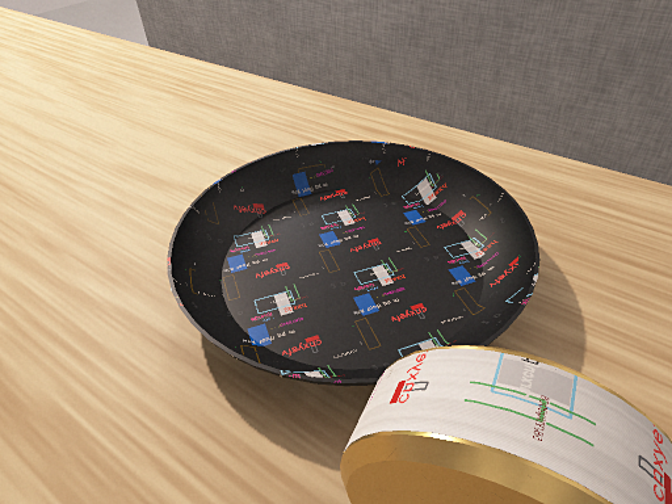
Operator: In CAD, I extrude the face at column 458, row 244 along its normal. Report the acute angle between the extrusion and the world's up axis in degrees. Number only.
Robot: 0
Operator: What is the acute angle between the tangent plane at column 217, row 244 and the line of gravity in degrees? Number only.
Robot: 51
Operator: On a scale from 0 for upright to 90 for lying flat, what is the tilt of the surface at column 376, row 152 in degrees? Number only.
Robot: 32
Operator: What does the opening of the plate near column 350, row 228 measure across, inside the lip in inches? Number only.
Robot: 7.2
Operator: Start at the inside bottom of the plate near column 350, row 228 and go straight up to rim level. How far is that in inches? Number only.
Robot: 0.9
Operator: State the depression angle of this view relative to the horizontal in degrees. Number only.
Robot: 41
